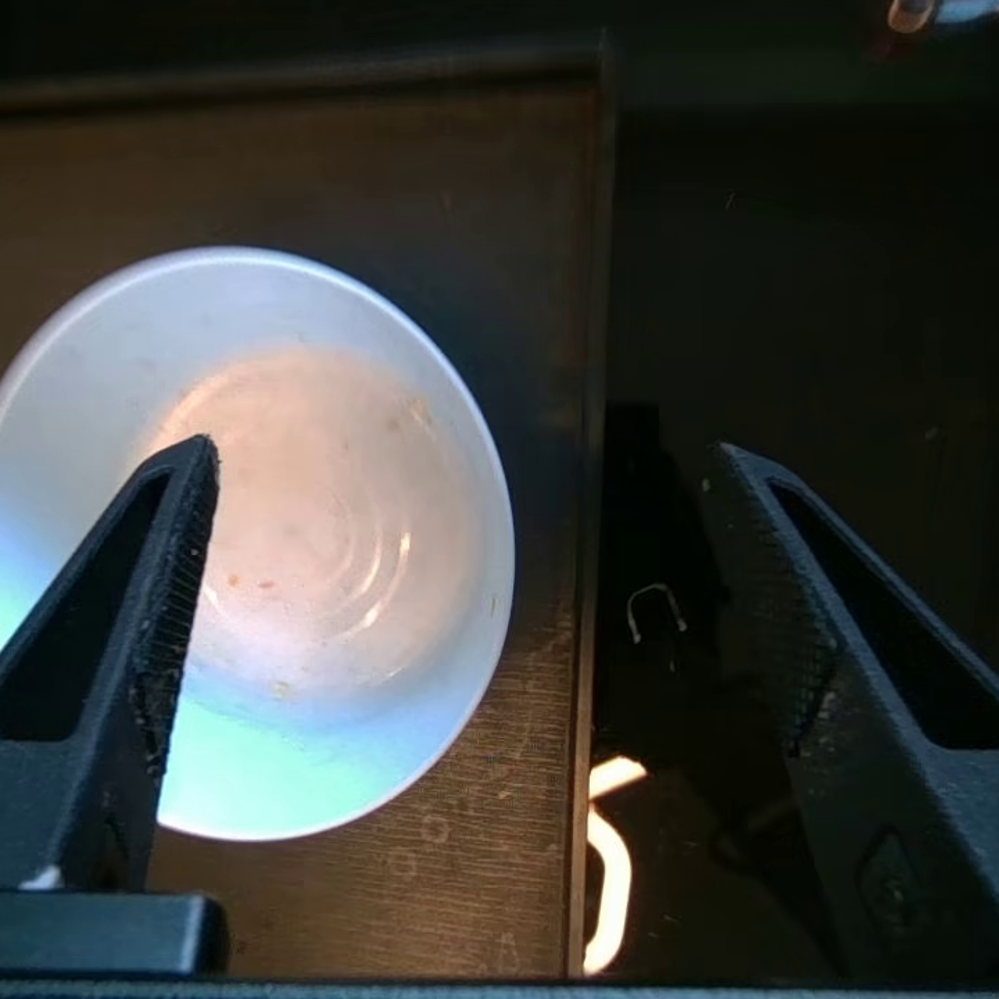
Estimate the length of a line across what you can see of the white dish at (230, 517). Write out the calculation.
Physical size ≈ 13.0 cm
Edge pixels: (38, 331), (456, 736)
Size in the image = √((456 − 38)² + (736 − 331)²) = 582 px
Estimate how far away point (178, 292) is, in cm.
20.4
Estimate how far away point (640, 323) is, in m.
0.214
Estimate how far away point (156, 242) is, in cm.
23.9
